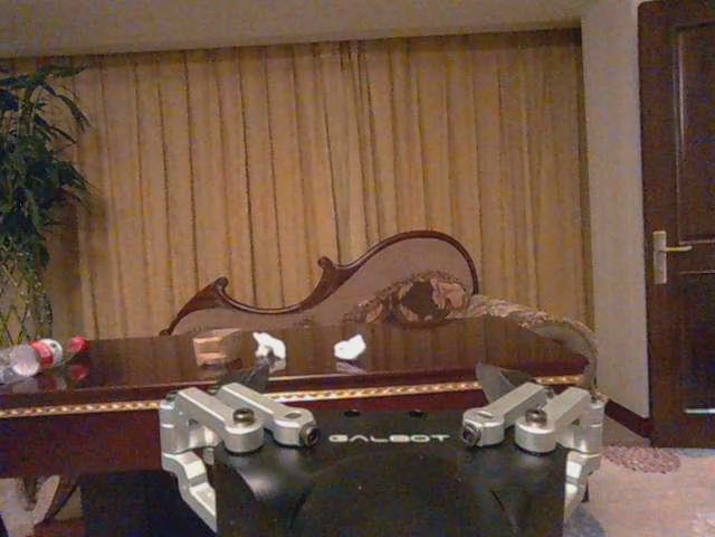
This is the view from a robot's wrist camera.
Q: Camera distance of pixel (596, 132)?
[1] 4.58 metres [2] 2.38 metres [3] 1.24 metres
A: [2] 2.38 metres
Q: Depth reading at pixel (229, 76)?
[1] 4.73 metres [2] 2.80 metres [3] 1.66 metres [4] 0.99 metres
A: [2] 2.80 metres
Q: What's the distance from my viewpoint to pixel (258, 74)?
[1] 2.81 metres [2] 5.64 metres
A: [1] 2.81 metres
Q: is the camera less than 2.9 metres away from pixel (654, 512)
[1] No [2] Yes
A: [2] Yes
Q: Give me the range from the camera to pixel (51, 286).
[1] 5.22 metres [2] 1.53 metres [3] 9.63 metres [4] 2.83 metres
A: [4] 2.83 metres
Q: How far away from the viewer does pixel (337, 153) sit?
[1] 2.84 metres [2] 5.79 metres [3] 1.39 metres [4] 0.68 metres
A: [1] 2.84 metres
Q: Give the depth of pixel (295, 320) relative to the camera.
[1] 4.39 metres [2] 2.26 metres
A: [2] 2.26 metres
